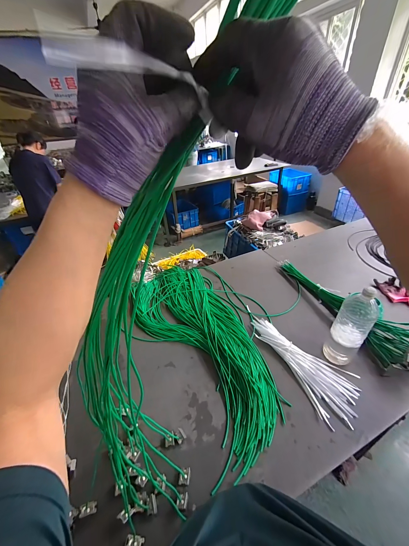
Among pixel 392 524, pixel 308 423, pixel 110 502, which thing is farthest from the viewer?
pixel 392 524

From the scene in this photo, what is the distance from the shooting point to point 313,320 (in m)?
0.96

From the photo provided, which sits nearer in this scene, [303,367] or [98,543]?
[98,543]

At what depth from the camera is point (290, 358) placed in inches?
32.23

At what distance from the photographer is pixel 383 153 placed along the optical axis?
0.483ft

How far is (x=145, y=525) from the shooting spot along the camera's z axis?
0.52 meters

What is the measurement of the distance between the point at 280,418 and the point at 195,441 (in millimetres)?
262

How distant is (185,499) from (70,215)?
70.5 centimetres

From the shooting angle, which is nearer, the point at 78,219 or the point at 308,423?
the point at 78,219

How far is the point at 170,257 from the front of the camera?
2.17 metres

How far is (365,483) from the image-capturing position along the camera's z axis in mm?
1078

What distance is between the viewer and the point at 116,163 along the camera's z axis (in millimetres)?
166

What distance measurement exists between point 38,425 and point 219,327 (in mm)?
769

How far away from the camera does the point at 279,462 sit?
0.60 meters

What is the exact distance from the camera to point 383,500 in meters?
1.05

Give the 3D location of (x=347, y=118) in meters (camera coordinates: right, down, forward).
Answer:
(0.091, -0.099, 0.145)

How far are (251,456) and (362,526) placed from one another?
916 mm

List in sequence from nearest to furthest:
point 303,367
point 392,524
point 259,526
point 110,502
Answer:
1. point 259,526
2. point 110,502
3. point 303,367
4. point 392,524

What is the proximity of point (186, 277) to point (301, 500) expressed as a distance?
3.884 feet

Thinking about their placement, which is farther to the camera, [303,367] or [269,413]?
[303,367]

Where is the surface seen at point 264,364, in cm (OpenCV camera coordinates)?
(21.7, 33.0, 81.5)

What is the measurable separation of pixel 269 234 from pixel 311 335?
2.992 ft

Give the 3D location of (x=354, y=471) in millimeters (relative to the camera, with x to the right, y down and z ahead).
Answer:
(731, 965, 1098)
